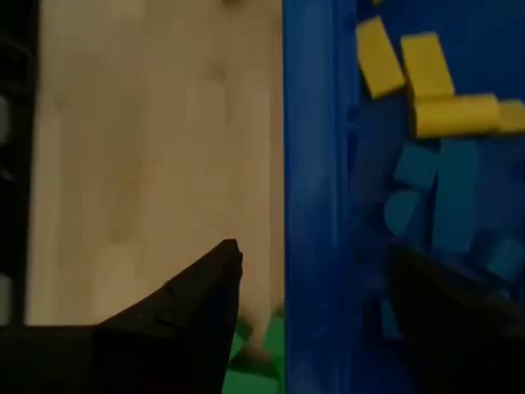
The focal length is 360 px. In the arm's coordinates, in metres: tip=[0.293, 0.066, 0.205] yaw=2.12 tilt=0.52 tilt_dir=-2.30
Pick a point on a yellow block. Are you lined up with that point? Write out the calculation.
Yellow block: at (380, 66)
Going straight down, the gripper lands at: (327, 253)
Error right in the image ≈ 0.045 m
Error up in the image ≈ 0.152 m
Image right, in the arm's axes = (cos(yaw), sin(yaw)) = (cos(2.12), sin(2.12)) = (-0.522, 0.853)
Image up, in the arm's axes = (-sin(yaw), cos(yaw)) = (-0.853, -0.522)
Move = error right × image right + error up × image up = 0.045 × (-0.522, 0.853) + 0.152 × (-0.853, -0.522) = (-0.153, -0.041) m
Target = tip + move = (0.293, 0.066) + (-0.153, -0.041) = (0.140, 0.025) m
Distance to move = √((-0.153)² + (-0.041)²) = 0.158 m
Lined up (within 0.02 m)? 0.158 ≥ 0.02, so no
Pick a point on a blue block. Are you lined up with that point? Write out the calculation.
Blue block: at (457, 170)
Going straight down, the gripper lands at: (327, 253)
Error right in the image ≈ 0.102 m
Error up in the image ≈ 0.064 m
Image right, in the arm's axes = (cos(yaw), sin(yaw)) = (cos(2.12), sin(2.12)) = (-0.522, 0.853)
Image up, in the arm's axes = (-sin(yaw), cos(yaw)) = (-0.853, -0.522)
Move = error right × image right + error up × image up = 0.102 × (-0.522, 0.853) + 0.064 × (-0.853, -0.522) = (-0.108, 0.054) m
Target = tip + move = (0.293, 0.066) + (-0.108, 0.054) = (0.185, 0.120) m
Distance to move = √((-0.108)² + 0.054²) = 0.121 m
Lined up (within 0.02 m)? 0.121 ≥ 0.02, so no
